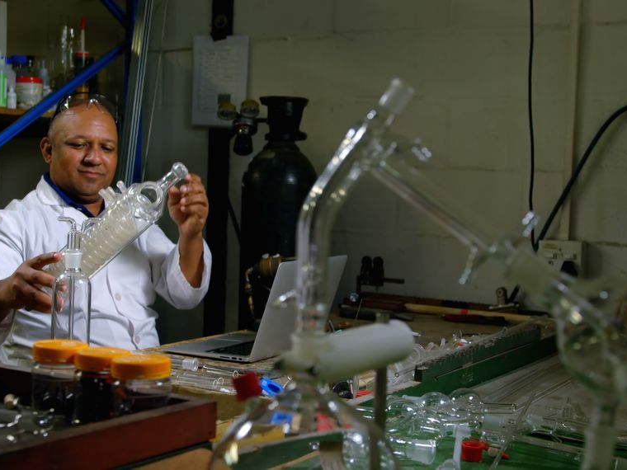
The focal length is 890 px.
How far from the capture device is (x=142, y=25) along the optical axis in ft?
11.4

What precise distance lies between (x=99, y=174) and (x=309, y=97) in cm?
106

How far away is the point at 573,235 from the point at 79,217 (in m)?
1.59

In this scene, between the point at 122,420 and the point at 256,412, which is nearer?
the point at 256,412

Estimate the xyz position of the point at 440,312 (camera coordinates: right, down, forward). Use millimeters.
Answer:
(413, 254, 2887)

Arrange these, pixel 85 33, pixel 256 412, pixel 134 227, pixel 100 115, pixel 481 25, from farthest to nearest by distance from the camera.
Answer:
pixel 85 33 > pixel 481 25 > pixel 100 115 > pixel 134 227 > pixel 256 412

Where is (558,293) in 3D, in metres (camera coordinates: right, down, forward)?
(0.21, 0.05, 0.75)

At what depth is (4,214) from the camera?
2.41 meters

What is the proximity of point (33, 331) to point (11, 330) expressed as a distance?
0.06m

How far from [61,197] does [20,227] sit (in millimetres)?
166

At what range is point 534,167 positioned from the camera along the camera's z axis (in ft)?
9.75

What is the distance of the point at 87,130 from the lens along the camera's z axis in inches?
99.8

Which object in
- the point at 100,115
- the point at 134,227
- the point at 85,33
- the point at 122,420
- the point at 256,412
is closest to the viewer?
the point at 256,412

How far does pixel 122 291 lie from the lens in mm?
2512

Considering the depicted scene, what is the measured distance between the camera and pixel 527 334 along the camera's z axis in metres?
2.39

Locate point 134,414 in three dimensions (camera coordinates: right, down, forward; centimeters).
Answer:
(-21, 21, 106)

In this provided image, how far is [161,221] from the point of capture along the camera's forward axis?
12.0 ft

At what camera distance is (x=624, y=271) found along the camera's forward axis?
2.86m

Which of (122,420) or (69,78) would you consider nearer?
(122,420)

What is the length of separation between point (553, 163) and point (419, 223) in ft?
1.67

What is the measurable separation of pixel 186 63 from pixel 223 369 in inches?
78.5

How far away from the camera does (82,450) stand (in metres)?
0.96

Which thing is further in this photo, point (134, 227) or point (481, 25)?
point (481, 25)
